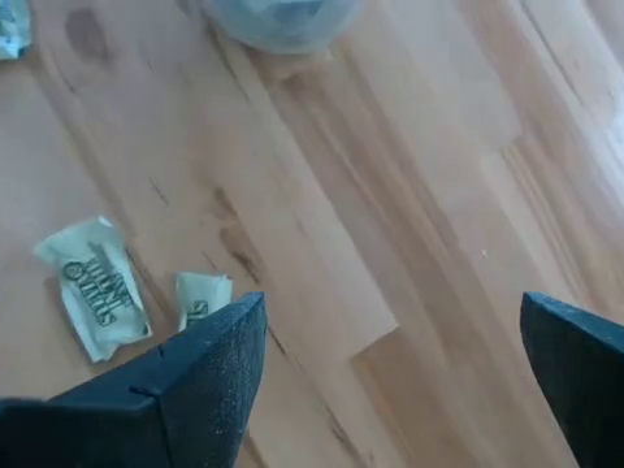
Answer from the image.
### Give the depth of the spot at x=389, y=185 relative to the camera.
Roughly 22.7 centimetres.

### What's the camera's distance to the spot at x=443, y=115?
Roughly 23.8 centimetres.

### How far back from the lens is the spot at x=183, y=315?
Roughly 20.0 centimetres.

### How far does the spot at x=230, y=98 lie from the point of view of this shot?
Roughly 22.4 centimetres.

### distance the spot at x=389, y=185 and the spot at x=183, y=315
Roughly 12.1 centimetres.

